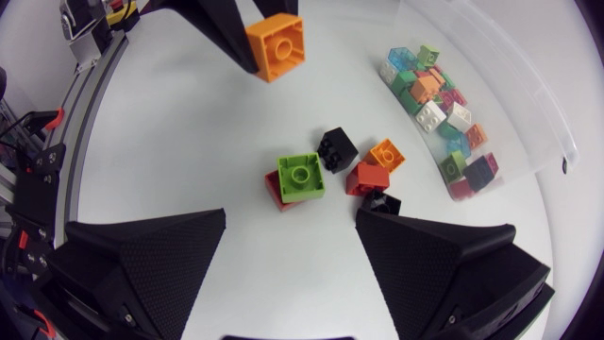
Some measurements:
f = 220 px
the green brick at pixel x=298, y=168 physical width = 3 centimetres
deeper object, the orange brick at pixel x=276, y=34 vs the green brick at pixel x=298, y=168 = the green brick
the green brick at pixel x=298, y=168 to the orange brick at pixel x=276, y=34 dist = 10 centimetres
